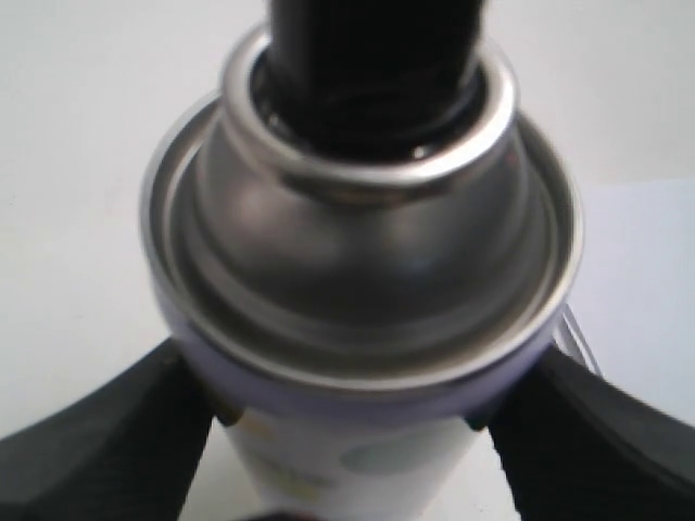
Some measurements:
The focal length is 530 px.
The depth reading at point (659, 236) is 27 cm.
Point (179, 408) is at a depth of 10 cm.
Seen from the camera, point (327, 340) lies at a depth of 8 cm.
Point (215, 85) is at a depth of 33 cm.
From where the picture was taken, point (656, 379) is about 22 cm away.
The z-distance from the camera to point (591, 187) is 29 cm.
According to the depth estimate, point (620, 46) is 38 cm from the camera.
